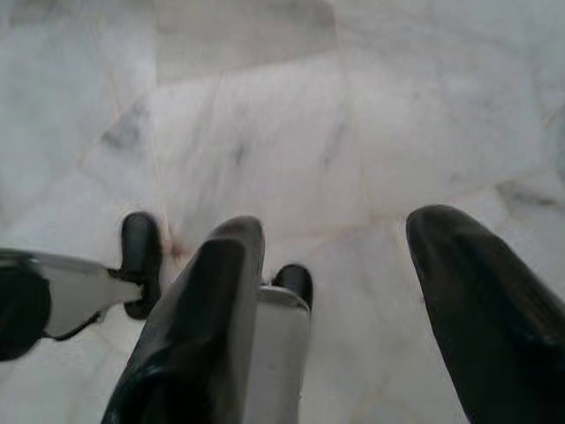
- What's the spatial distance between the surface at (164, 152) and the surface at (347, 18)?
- About 41.1 cm, straight-line.
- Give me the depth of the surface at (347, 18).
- 63.9 cm from the camera.
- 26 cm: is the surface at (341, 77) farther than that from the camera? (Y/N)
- Y
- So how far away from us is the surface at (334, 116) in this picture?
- That's 63.8 cm.
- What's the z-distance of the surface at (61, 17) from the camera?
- Estimated at 66.4 cm.
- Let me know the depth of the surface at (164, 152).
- Estimated at 65.2 cm.
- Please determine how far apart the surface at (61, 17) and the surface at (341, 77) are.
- Just about 53.4 cm.
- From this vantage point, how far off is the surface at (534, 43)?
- 62.8 cm.
